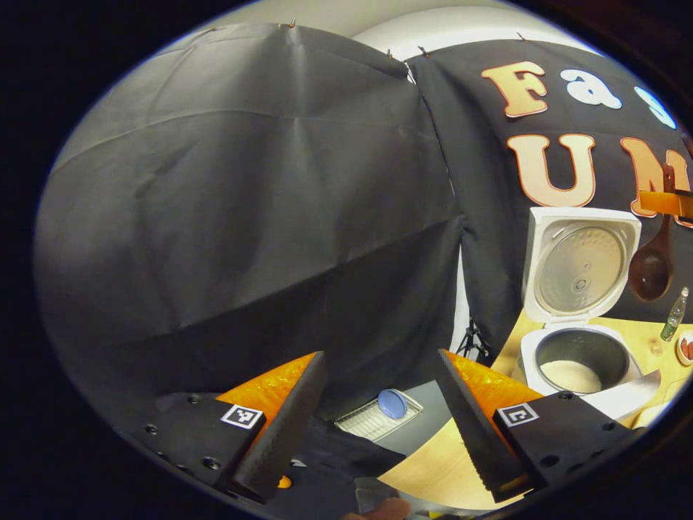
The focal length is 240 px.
Less than 50 in from the camera: is that where point 383,179 is? (yes/no) yes
is the camera less than 8 in away from point 282,209
(yes/no) no
Which one is farther, camera-wise: point 360,399 or point 558,224? point 360,399
Is point 238,318 more in the foreground than point 189,326? (yes/no) no
